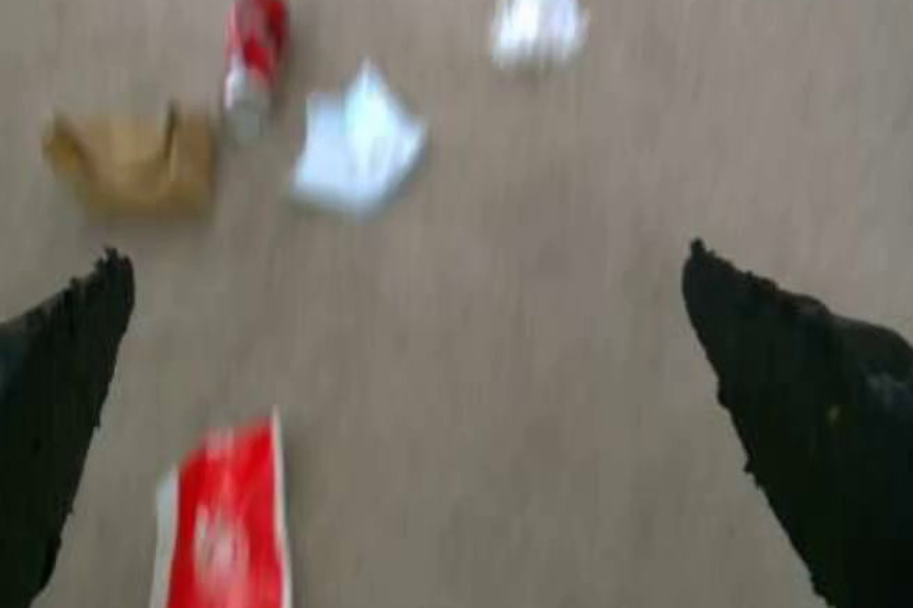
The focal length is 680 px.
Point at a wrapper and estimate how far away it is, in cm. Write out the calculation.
Pixel: (225, 568)
Edge pixels: (155, 567), (288, 563)
Apparent span = sqrt((288 - 155)^2 + (567 - 563)^2) = 133 px
Physical span ≈ 9.5 cm
Depth = focal length * physical span / apparent span = 680 * 9.5 / 133 = 48.6 cm
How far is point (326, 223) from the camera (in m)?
0.64
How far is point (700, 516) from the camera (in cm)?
46.2
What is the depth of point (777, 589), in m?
0.43
